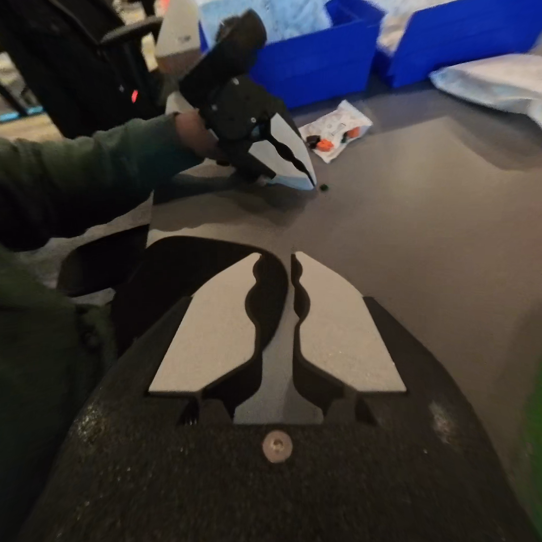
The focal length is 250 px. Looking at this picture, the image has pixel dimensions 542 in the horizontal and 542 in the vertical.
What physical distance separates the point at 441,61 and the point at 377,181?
29.0 centimetres

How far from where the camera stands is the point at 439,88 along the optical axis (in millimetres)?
419

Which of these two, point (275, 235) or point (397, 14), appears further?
point (397, 14)

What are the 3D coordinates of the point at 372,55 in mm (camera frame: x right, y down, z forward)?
(166, -349, 401)

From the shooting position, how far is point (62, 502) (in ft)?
0.152

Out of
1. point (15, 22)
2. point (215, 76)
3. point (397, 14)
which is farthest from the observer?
point (15, 22)

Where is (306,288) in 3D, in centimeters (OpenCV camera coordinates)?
(1.5, 0.7, 9.9)

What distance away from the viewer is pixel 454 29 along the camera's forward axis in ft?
1.232

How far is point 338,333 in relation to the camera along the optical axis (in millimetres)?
79

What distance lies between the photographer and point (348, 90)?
0.442 meters

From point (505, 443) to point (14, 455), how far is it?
33.7cm

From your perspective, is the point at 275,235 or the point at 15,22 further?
the point at 15,22

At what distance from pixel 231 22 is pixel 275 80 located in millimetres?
252

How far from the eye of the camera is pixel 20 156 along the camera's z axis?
30.6 cm

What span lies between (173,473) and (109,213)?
16.07 inches

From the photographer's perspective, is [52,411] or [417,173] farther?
[417,173]

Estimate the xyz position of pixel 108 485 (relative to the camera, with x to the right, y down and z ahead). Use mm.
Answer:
(-29, 38, 45)

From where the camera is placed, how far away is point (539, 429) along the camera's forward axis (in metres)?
0.169

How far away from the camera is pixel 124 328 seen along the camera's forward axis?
0.837 feet

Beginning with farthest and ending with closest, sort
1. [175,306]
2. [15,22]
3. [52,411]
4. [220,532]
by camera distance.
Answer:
1. [15,22]
2. [52,411]
3. [175,306]
4. [220,532]

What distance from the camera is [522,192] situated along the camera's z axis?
0.924ft

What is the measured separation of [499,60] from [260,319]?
542mm

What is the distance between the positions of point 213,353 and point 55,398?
0.699 feet
